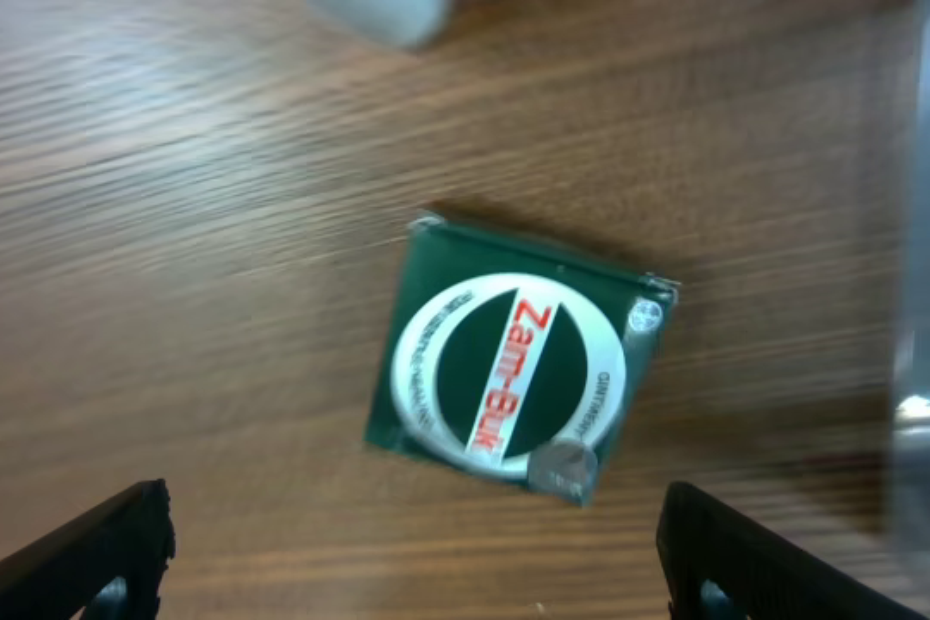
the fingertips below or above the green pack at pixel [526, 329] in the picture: below
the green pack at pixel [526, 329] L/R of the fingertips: right
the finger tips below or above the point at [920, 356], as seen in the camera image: below
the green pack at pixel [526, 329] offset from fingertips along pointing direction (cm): 5
